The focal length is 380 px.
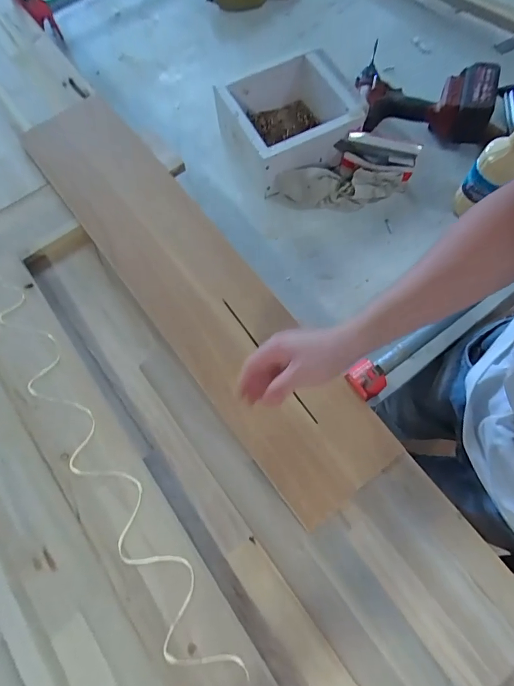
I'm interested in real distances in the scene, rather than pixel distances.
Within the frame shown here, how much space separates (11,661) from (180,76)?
99.1 centimetres

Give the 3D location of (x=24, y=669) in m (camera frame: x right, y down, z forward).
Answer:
(-0.257, 0.359, 0.424)

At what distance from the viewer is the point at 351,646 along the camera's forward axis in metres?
0.43

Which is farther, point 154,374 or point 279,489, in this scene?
point 154,374

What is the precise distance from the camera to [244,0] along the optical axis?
2.677ft

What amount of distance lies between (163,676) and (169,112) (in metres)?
0.91

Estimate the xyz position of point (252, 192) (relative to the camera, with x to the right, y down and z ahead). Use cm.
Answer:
(-0.9, -28.1, 71.9)

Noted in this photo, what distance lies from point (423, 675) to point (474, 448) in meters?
0.26

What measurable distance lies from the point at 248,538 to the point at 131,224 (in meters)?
0.46

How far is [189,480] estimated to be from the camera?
1.582 feet

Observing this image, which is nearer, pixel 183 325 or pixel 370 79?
pixel 183 325

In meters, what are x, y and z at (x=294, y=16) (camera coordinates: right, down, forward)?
(0.083, -0.716, 0.843)

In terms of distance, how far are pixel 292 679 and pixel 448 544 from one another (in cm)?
22.9

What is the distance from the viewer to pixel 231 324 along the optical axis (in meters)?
0.53

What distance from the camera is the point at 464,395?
523 mm

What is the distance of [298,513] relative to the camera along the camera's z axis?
0.46 meters

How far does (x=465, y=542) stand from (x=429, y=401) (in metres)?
0.22

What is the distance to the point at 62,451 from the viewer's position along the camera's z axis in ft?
1.52

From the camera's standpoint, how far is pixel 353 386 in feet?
1.65

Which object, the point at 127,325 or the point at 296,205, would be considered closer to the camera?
the point at 127,325

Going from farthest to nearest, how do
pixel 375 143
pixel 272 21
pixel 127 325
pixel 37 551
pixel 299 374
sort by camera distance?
pixel 272 21 > pixel 375 143 > pixel 127 325 > pixel 37 551 > pixel 299 374

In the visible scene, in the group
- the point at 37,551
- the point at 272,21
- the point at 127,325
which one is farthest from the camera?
the point at 272,21

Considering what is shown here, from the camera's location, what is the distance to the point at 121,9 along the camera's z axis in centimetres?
88.1
